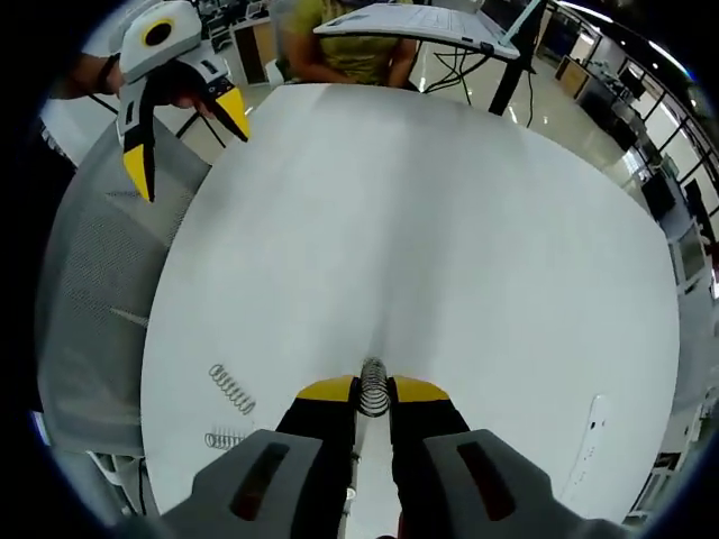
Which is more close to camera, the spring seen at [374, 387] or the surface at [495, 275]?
the spring seen at [374, 387]
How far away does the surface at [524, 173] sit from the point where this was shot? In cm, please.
26.8 cm
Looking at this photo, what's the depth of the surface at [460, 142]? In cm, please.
27.8 cm
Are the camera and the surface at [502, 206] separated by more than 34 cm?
no
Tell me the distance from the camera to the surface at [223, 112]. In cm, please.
12.3 cm
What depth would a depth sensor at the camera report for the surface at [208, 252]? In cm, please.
21.6 cm
